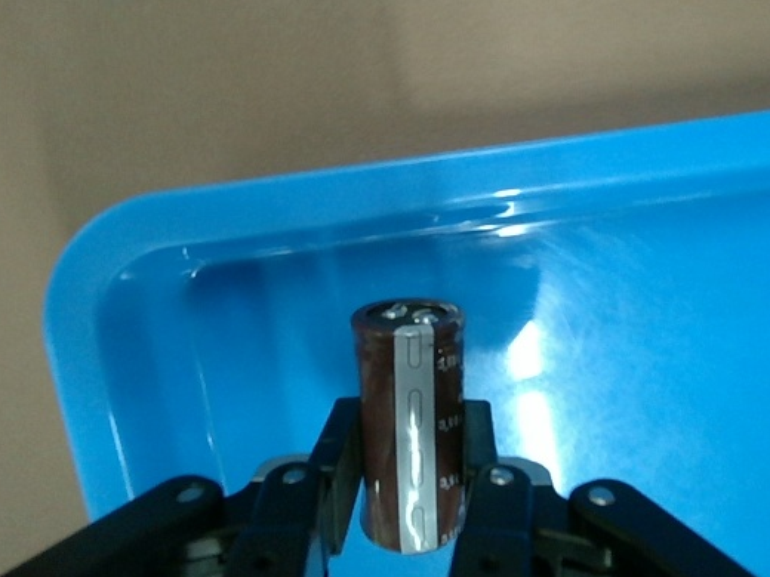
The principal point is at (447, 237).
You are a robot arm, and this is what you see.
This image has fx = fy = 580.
where is the dark brown capacitor relative to the camera? answer as x, y, z in inches, using x right, y up, z forward.

[-0.4, -1.0, 5.4]

